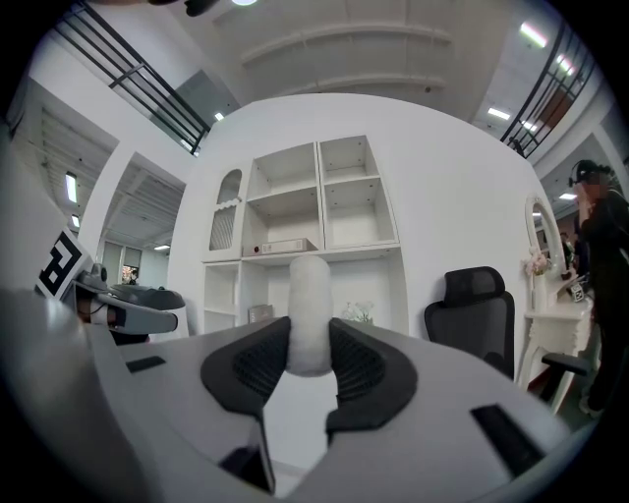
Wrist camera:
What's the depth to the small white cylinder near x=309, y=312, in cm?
10.1 cm.
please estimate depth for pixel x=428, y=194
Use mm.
I'd estimate 764 mm.
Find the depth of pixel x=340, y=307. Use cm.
76.8 cm or so.
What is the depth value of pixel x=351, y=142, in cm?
It's roughly 75.8 cm from the lens.
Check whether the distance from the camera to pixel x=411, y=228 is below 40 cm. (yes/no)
no
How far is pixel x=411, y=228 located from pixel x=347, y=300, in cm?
Roughly 53.7 cm in a straight line.
